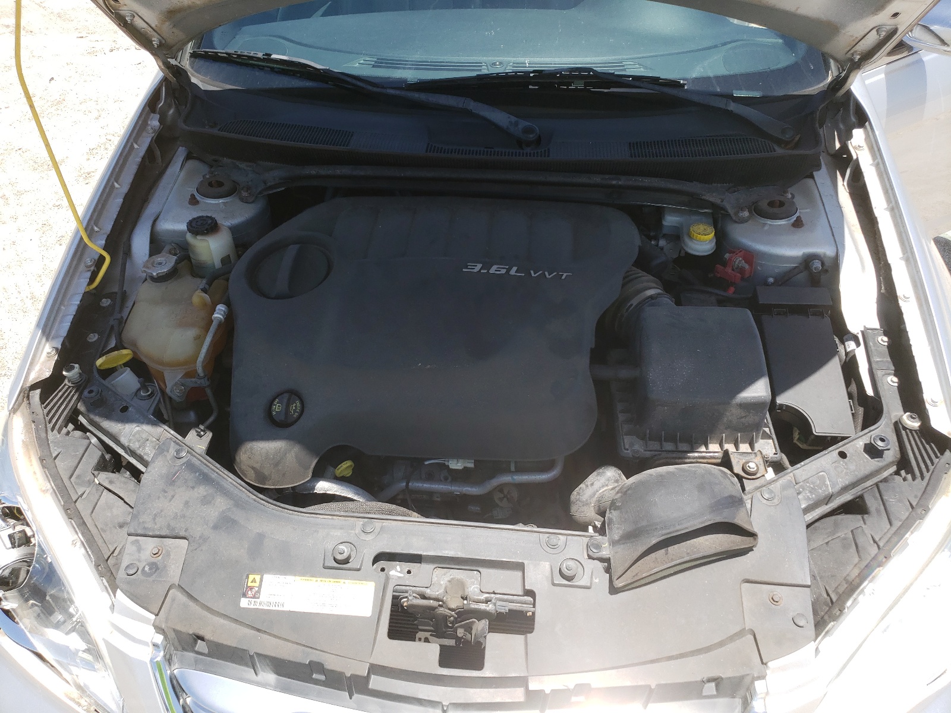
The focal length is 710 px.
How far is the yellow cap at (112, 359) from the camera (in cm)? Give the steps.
Edges: (96, 366), (132, 351)
Physical span: about 6.4 cm
Span in the image = sqrt((132 - 96)^2 + (366 - 351)^2) = 39 px
Depth = focal length * physical span / span in the image = 710 * 6.4 / 39 = 116.5 cm
